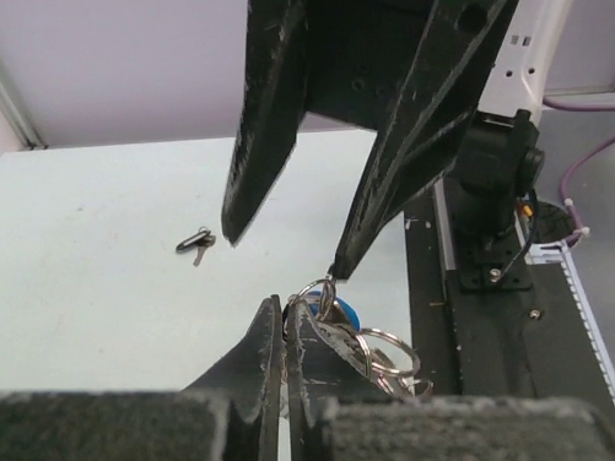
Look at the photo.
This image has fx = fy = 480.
> Now find how far point [264, 83] is from point [550, 198]. (Unit: inches)
21.1in
> How far is point [382, 72] from me, looking through this camera? (Unit: inches)
7.3in
> How far away does point [47, 243] sit from the point where this was shot? (Unit: inches)
25.3in
> Let me know the depth of point [464, 193]. (Unit: inches)
20.4in
> ok so point [345, 254] and point [550, 198], which one is further away from the camera in this shot
Point [550, 198]
> Any idea how far point [382, 72] is from point [47, 243]? (Unit: inches)
23.7in
> Need the closer of point [593, 375] and point [264, 83] to the camera.
Point [264, 83]
